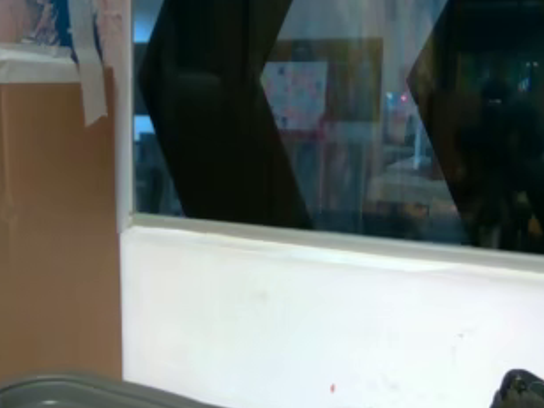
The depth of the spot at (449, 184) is seventy-five centimetres.
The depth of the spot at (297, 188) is eighty-two centimetres.
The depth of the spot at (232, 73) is eighty-three centimetres.
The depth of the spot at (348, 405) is eighty centimetres.
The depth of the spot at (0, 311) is sixty-six centimetres.
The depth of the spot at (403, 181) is seventy-seven centimetres.
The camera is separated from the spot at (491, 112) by seventy-two centimetres.
